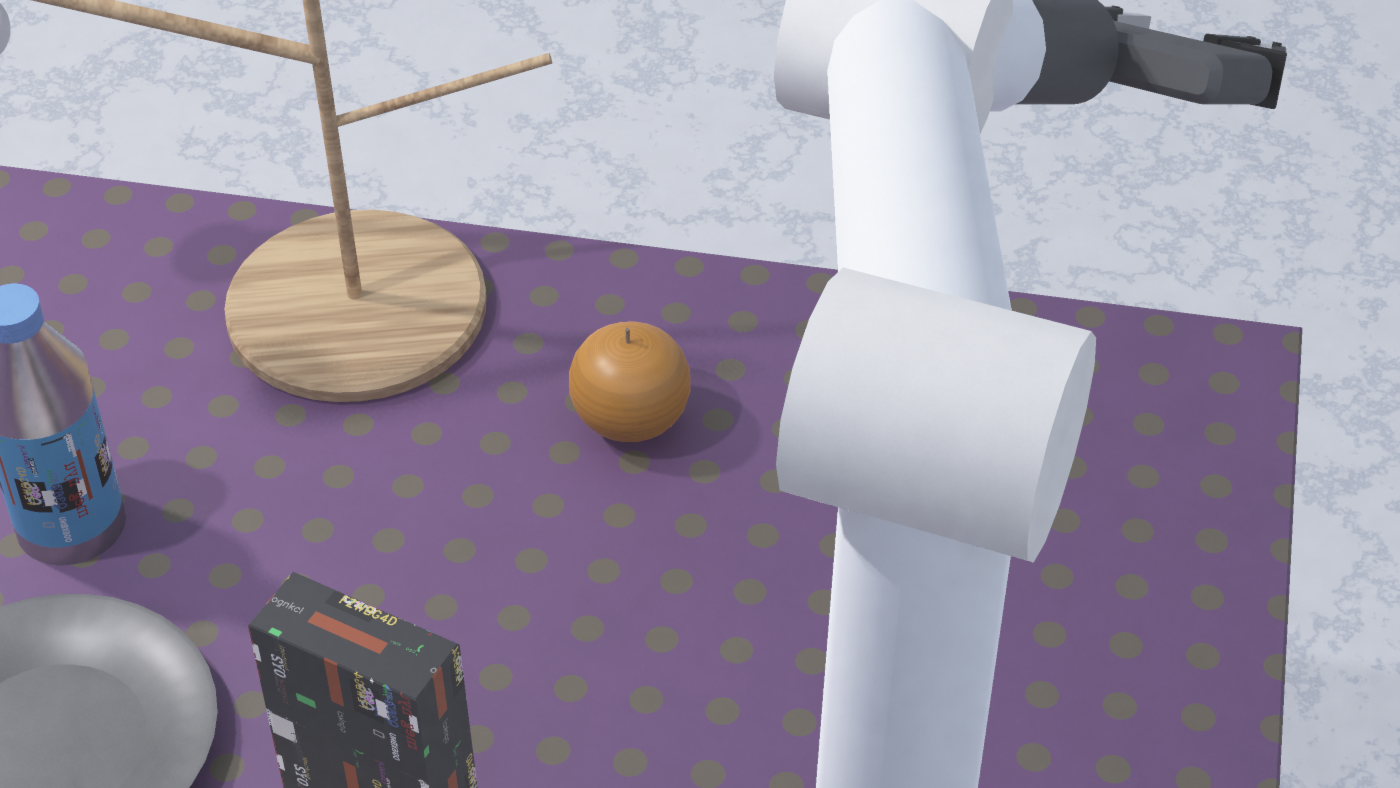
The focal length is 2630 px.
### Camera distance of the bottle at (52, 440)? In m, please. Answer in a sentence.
It's about 1.36 meters away.

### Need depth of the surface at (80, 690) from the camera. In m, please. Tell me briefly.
1.36 meters.

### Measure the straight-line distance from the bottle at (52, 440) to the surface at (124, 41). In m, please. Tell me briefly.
Looks like 1.46 meters.

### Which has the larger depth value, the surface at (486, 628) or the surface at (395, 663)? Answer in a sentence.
My answer is the surface at (486, 628).

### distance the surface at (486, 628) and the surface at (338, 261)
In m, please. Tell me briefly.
Just about 0.29 meters.

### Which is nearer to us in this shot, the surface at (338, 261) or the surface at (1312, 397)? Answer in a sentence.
The surface at (338, 261) is nearer.

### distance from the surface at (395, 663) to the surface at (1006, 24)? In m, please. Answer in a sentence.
They're about 0.39 meters apart.

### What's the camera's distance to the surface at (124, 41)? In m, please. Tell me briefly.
2.74 meters, roughly.

